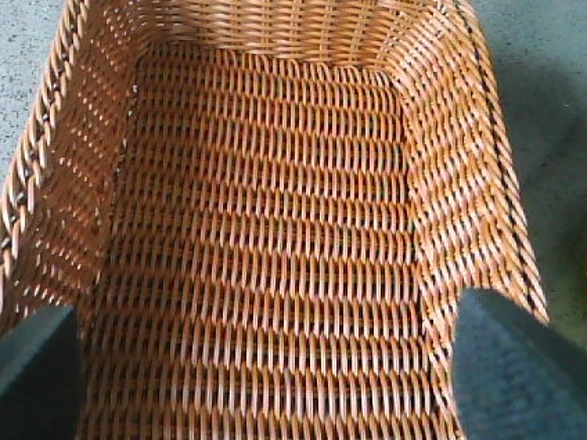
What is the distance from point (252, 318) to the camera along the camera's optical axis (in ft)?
1.133

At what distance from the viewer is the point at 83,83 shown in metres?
0.363

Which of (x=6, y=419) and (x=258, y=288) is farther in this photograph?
(x=258, y=288)

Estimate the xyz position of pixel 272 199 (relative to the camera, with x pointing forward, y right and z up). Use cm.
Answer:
(38.8, -1.2, 1.2)

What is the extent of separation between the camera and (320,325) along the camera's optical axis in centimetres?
34.8

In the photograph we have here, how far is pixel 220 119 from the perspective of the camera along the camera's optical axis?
41.1 centimetres

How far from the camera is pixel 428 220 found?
1.258 ft

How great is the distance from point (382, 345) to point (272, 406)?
64 mm

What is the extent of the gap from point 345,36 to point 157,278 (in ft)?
0.688

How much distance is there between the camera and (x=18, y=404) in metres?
0.087

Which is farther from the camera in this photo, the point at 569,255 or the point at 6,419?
the point at 569,255

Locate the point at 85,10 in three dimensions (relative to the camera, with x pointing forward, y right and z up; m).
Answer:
(0.368, -0.115, 0.116)

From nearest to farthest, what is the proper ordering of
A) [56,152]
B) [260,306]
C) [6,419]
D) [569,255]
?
[6,419] < [56,152] < [260,306] < [569,255]

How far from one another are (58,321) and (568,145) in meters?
0.436

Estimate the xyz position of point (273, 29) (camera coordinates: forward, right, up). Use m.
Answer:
(0.442, -0.013, 0.126)

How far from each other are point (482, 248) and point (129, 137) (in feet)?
0.676

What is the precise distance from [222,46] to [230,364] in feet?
0.717

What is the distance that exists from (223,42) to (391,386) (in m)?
0.245

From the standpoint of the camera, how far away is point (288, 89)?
1.422 feet

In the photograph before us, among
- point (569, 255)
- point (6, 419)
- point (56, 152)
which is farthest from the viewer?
point (569, 255)

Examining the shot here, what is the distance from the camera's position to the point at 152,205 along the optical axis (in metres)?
0.371

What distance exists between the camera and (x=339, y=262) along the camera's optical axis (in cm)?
37.1

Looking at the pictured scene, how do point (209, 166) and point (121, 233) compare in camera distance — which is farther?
point (209, 166)
